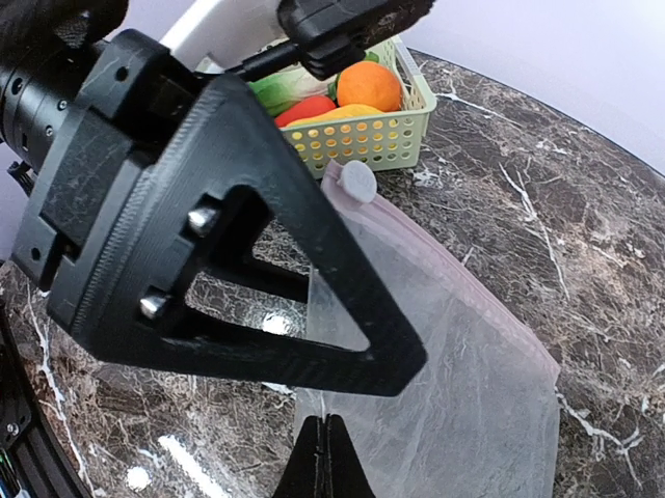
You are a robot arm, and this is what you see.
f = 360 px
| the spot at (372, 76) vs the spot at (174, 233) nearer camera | spot at (174, 233) |
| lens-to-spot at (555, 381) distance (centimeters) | 24 |
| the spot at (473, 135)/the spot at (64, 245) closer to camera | spot at (64, 245) |
